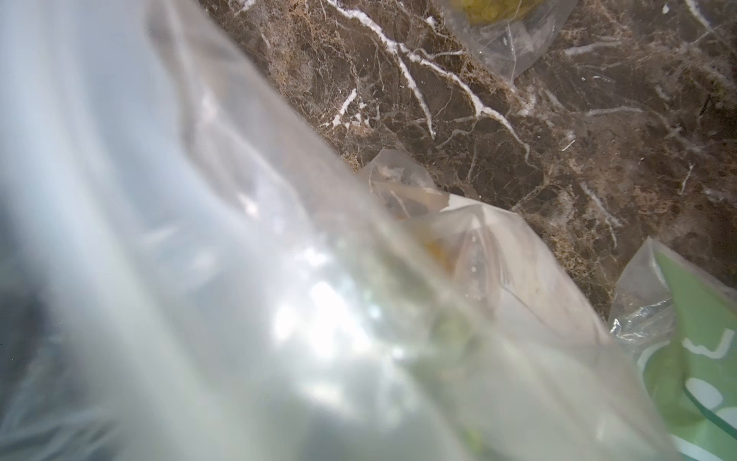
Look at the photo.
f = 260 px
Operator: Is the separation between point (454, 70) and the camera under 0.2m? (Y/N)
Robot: N
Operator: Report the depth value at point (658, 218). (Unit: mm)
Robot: Looks like 220mm.
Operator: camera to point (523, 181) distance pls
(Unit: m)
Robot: Point (523, 181) sits about 0.237m away.
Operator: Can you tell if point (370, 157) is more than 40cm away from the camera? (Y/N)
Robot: N
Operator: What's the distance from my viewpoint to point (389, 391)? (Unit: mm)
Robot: That's 177mm.
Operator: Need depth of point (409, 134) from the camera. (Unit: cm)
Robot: Approximately 25.2cm.
